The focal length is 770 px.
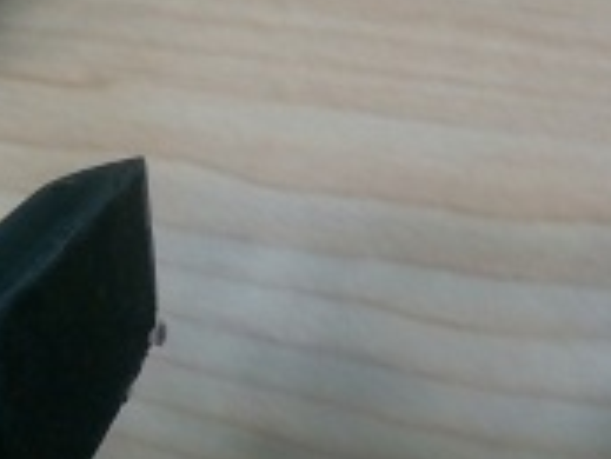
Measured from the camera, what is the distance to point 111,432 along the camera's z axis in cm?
12.1

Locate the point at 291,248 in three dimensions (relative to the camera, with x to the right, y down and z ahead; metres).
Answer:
(-0.002, 0.003, 0.135)

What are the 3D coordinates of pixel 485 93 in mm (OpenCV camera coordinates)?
(36, -27, 147)

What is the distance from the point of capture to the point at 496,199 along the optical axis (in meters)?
0.135

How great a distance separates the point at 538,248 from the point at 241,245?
5.1cm

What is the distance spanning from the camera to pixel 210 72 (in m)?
0.158

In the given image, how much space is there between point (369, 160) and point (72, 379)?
7.8cm

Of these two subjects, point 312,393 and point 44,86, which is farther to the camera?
point 44,86

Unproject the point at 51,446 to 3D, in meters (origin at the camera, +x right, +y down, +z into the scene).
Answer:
(-0.023, 0.020, 0.075)

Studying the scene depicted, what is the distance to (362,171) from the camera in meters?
0.141

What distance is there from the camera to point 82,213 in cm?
8.1

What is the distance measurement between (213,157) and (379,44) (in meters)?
0.042

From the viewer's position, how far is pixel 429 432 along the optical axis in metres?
0.116

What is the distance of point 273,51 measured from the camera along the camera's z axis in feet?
0.521

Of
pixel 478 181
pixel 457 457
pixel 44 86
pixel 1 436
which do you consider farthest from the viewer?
pixel 44 86

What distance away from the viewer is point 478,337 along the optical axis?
123 mm

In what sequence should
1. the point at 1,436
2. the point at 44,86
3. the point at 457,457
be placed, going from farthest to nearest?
the point at 44,86 → the point at 457,457 → the point at 1,436

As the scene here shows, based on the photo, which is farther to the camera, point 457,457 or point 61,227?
point 457,457

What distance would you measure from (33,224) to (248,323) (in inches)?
2.15

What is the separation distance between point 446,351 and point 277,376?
27 mm

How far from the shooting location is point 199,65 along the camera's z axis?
0.522 feet

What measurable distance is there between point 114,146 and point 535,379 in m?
0.088

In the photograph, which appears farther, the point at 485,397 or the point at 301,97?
the point at 301,97
